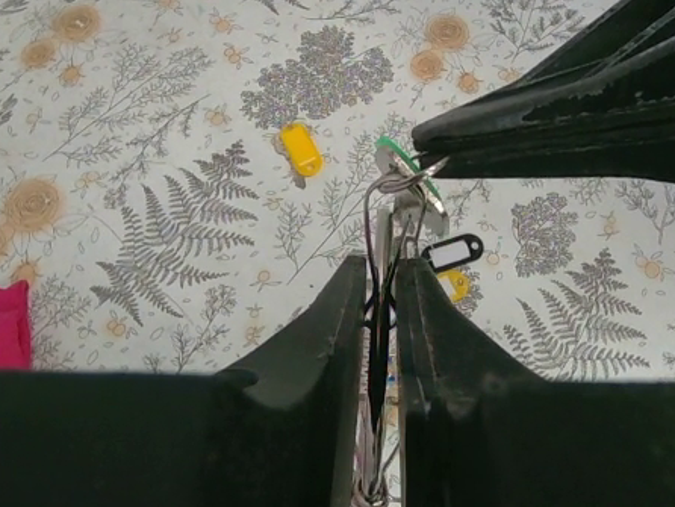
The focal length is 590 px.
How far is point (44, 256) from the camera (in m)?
0.429
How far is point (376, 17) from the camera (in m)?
0.527
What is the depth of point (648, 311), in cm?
43.3
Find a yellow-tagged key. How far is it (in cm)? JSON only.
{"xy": [295, 138], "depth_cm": 46.9}
